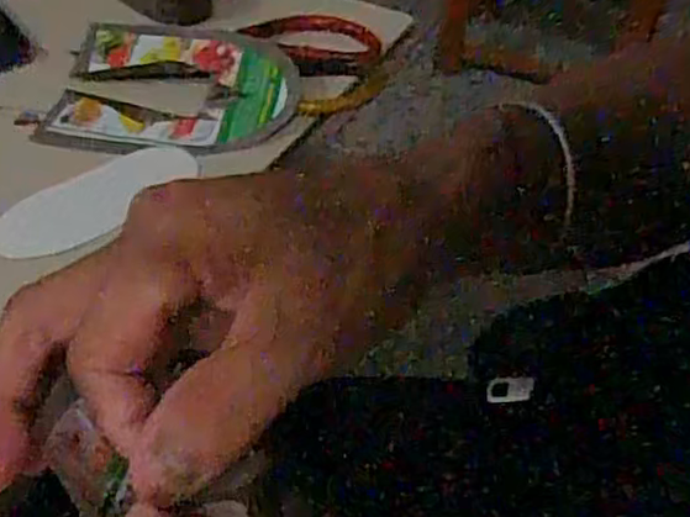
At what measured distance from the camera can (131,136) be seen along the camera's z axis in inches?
18.67

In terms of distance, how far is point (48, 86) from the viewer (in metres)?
0.495

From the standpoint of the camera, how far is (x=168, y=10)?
60.5 centimetres

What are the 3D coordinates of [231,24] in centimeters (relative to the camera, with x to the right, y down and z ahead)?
(-9.2, -18.2, 62.4)

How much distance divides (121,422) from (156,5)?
466mm

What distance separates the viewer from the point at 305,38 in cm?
54.5

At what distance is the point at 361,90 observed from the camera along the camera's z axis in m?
0.512

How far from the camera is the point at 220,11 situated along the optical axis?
614mm

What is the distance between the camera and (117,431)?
0.207m

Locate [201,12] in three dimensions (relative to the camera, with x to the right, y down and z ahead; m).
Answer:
(-0.113, -0.188, 0.612)

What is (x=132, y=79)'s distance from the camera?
0.505 metres

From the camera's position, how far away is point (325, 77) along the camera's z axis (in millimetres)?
521

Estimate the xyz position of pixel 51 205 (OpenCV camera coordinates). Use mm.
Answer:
(-161, -29, 423)
